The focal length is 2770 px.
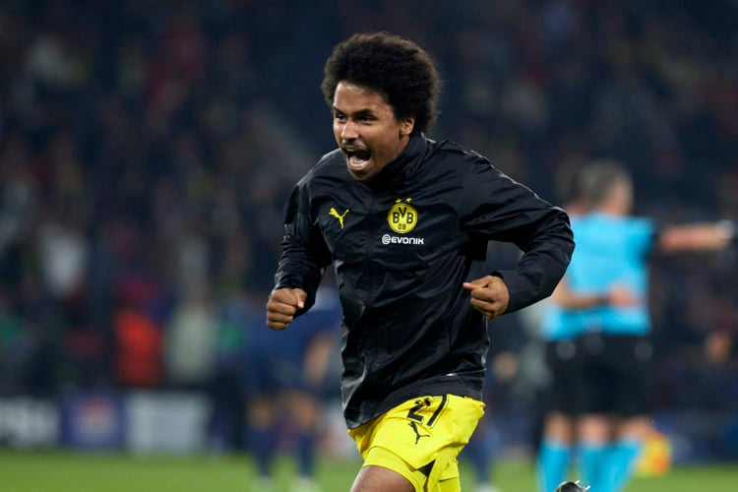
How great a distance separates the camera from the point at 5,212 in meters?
33.1

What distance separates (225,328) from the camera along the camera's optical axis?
31.9 meters

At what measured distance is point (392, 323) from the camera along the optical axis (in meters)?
9.95

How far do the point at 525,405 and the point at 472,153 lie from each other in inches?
834

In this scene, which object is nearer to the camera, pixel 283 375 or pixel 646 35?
pixel 283 375

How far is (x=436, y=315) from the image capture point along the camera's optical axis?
9.92m

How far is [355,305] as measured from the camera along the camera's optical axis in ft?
32.9

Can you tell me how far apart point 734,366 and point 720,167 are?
8310mm

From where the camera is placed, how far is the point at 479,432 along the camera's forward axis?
2250cm

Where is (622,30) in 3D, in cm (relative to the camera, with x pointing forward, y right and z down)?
(4112, 376, -321)

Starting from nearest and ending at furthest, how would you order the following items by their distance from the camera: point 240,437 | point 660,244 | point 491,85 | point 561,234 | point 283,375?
point 561,234
point 660,244
point 283,375
point 240,437
point 491,85

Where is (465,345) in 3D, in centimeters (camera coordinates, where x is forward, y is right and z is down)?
(1007, 35, 36)

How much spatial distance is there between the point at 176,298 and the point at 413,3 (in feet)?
31.8

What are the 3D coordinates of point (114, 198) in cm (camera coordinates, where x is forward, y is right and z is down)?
(3450, -317, -59)

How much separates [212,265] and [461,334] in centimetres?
2389

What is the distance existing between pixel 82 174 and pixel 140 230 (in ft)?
4.60

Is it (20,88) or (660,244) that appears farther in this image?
(20,88)

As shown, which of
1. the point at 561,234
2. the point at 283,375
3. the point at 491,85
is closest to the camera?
the point at 561,234

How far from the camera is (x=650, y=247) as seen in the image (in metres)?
17.7

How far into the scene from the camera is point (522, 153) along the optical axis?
3891cm

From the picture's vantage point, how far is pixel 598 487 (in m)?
17.7

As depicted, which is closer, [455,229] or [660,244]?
[455,229]

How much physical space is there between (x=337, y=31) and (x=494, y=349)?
15.4 meters
